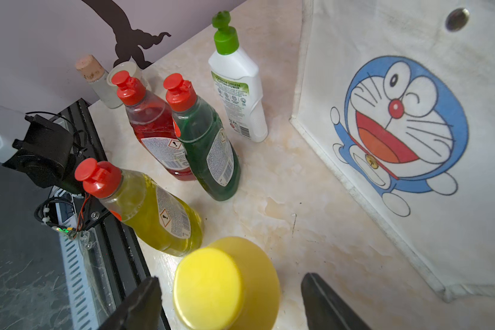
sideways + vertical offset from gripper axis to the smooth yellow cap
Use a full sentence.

The end effector points straight at the smooth yellow cap after shifting 0.009 meters left and 0.019 meters up.

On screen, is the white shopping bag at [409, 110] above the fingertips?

Yes.

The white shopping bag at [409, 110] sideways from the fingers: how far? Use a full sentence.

Measured left/right from the fingertips, the white shopping bag sits 0.151 meters right.

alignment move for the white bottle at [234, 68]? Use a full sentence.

In its own frame, the gripper should go toward the white bottle at [234, 68] by 0.001 meters right and 0.084 meters up.

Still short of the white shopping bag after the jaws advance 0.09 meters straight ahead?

yes

